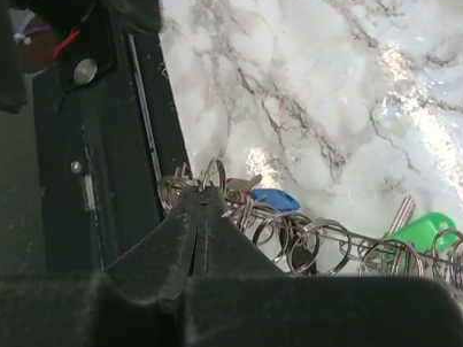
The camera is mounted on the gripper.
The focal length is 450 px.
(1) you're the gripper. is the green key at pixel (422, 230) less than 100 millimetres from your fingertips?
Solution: no
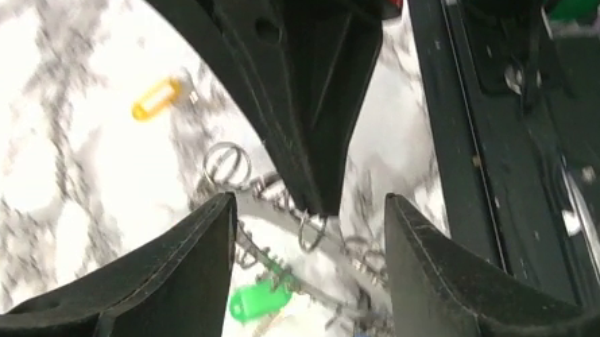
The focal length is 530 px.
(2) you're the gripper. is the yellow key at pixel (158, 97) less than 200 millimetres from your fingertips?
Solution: no
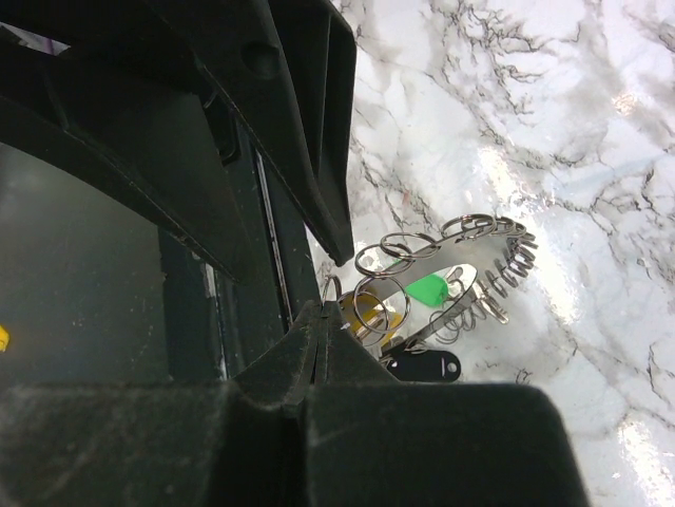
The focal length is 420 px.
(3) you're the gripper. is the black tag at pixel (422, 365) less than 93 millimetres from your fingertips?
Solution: no
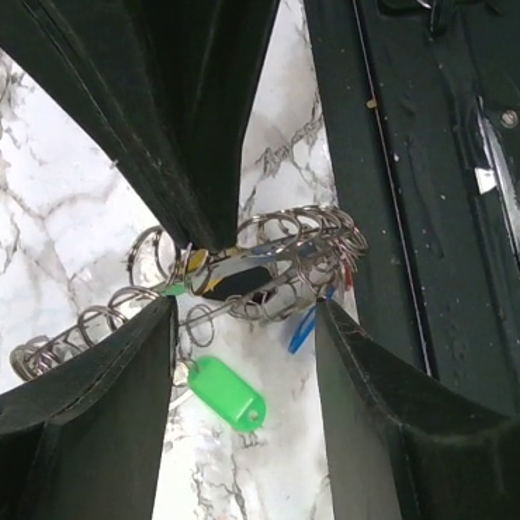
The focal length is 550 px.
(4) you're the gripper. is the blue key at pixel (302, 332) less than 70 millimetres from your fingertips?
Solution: no
